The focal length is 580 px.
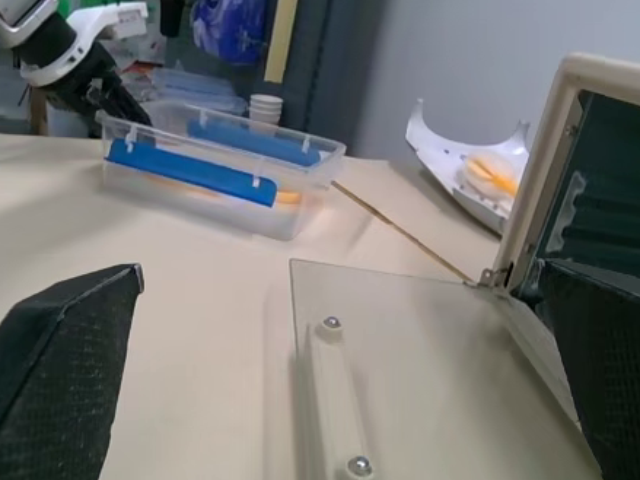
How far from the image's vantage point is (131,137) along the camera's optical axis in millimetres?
466

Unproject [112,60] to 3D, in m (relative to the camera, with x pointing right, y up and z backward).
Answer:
(-0.189, 0.164, -0.520)

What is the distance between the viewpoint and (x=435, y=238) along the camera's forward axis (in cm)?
57.6

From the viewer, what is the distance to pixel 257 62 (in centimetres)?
106.4

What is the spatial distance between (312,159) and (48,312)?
20.92 inches

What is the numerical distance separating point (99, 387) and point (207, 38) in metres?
1.06

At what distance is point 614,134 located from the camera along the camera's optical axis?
363 mm

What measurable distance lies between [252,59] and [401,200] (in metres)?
0.52

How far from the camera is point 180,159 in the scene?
467 millimetres

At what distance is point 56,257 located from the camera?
0.39 m

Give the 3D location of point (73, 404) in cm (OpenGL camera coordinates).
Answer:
(-3.1, -2.1, -7.3)

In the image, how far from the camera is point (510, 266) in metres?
0.40

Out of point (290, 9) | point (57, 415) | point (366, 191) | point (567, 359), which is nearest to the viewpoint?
point (57, 415)

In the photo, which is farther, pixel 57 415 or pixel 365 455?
pixel 365 455

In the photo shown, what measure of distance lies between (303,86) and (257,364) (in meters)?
0.79

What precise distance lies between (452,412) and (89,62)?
1.374ft

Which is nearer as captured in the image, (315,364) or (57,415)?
(57,415)

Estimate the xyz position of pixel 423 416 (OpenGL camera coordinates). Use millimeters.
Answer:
(54, -92, -302)

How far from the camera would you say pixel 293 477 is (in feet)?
0.82

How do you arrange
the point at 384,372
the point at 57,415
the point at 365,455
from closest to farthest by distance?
1. the point at 57,415
2. the point at 365,455
3. the point at 384,372

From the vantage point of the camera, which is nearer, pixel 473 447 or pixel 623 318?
pixel 623 318

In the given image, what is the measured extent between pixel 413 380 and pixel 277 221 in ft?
0.69

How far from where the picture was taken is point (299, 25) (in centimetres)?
97.9
